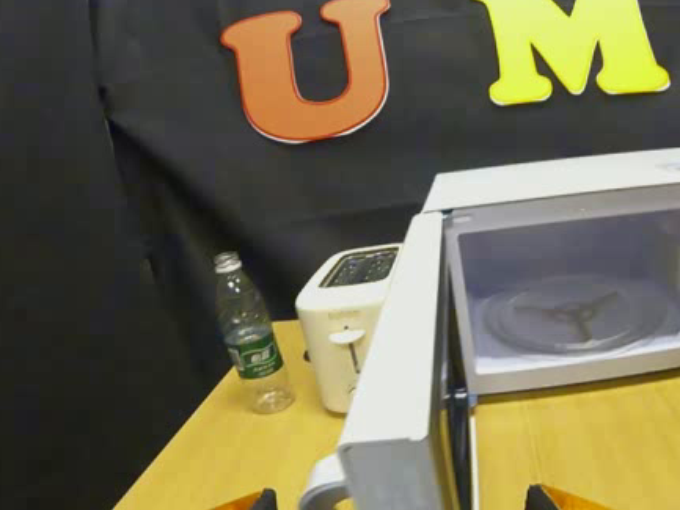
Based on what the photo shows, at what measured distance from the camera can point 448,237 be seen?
1.405ft

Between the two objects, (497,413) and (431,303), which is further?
(497,413)

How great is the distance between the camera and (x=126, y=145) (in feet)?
2.78

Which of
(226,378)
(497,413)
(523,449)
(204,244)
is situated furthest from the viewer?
(204,244)

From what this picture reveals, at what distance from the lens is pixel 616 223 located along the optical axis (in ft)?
1.92

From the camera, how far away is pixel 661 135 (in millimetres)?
750

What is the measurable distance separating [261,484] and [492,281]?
42.8cm

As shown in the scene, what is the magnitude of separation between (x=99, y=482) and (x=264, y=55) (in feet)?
3.02

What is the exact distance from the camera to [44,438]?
0.70m

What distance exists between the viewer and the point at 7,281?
26.72 inches

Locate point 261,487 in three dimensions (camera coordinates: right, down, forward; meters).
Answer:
(-0.082, 0.250, 0.431)

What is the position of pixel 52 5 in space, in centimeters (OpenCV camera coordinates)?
(-54.3, -51.4, 69.7)

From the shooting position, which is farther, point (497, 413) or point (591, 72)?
point (591, 72)

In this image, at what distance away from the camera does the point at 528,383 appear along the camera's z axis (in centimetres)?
48.8

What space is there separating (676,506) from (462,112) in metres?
0.74

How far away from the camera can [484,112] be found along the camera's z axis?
805 mm

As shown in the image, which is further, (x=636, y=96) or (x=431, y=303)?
(x=636, y=96)

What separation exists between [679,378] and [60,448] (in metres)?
0.93

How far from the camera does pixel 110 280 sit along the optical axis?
82.6 cm

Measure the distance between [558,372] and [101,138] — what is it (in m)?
0.83

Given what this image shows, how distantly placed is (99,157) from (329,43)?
0.46 metres

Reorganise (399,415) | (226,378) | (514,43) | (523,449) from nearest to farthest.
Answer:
(399,415), (523,449), (226,378), (514,43)

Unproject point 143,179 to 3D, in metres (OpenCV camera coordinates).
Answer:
(-0.365, -0.159, 0.872)
